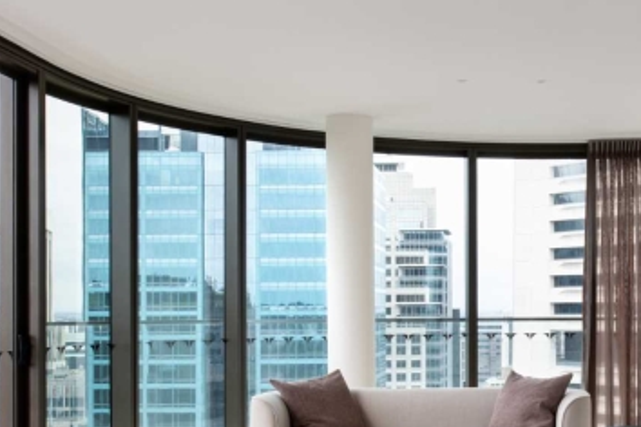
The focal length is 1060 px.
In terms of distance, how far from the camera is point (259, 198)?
25.5ft

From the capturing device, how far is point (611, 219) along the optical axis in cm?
867

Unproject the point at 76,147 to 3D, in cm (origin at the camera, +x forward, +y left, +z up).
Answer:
(640, 149, 40)

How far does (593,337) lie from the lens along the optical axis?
8608 millimetres

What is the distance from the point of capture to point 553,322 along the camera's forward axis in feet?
28.7

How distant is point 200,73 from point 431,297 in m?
3.27

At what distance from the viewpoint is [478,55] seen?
5869 mm

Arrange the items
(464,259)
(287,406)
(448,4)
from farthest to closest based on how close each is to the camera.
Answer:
1. (464,259)
2. (287,406)
3. (448,4)

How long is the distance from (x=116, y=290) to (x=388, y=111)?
226 cm

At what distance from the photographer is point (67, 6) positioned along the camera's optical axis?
15.8ft

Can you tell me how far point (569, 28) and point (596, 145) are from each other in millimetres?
3587

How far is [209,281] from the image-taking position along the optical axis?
738 cm

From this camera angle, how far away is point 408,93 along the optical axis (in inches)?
270

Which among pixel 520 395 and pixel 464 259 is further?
pixel 464 259

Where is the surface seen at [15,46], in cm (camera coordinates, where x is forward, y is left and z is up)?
(542, 158, 86)

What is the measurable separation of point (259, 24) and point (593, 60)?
2003 millimetres

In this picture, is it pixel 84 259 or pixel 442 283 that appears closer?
pixel 84 259

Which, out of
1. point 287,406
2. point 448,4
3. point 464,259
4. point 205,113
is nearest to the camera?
point 448,4

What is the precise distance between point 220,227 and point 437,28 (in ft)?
8.92

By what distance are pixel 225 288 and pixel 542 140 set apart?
3.00 m

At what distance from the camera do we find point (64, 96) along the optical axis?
246 inches

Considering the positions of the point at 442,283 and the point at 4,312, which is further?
the point at 442,283

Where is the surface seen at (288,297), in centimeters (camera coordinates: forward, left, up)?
(780, 24, -63)
